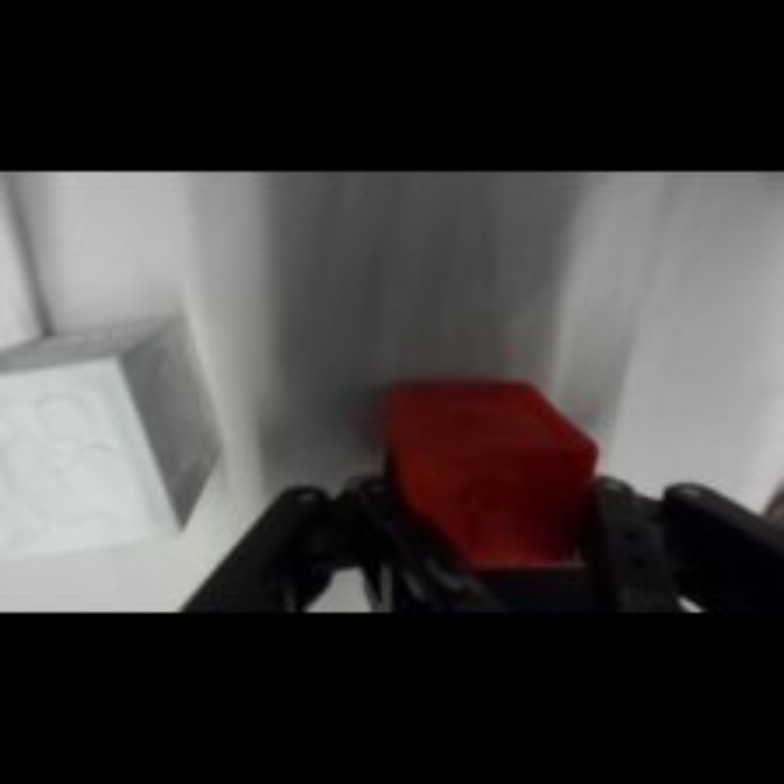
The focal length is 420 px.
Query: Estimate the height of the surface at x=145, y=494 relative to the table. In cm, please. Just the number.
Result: 4.6
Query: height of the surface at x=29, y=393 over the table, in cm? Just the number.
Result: 4.5
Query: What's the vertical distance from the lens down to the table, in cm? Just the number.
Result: 15.7
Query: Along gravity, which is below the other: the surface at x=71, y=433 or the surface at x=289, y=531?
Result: surface at x=71, y=433
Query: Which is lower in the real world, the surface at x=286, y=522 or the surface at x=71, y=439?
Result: surface at x=71, y=439
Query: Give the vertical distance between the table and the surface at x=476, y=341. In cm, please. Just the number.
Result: 0.0
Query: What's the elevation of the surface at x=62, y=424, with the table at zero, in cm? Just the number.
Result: 4.5
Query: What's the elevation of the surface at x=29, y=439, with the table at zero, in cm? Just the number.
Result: 4.6
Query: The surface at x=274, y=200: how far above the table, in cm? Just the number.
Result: 0.0
